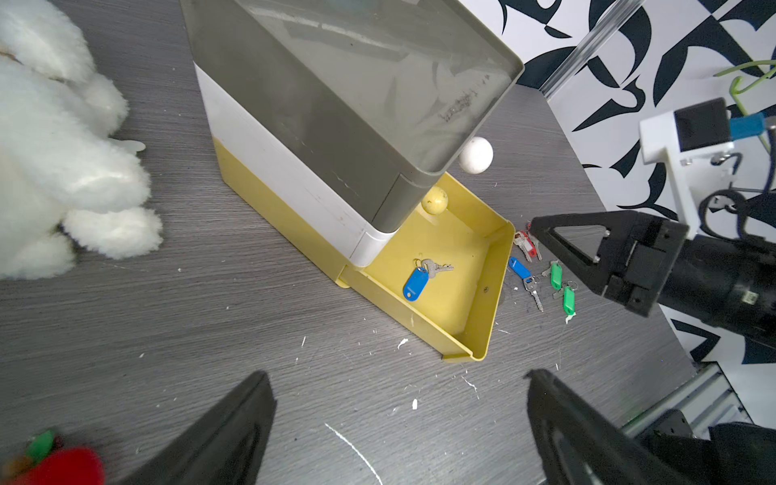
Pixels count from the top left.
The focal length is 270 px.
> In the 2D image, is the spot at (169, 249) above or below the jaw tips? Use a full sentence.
The spot at (169, 249) appears above the jaw tips in the 2D image.
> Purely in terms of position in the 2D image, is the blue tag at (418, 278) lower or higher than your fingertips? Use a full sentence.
The blue tag at (418, 278) is higher in the 2D image.
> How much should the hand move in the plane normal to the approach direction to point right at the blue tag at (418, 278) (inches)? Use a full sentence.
It's 1.2 in right and 4.9 in down in the gripper's frame.
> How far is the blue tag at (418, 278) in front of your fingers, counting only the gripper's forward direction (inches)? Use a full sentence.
The approach-axis offset between the TCP and the blue tag at (418, 278) is 9.3 in.
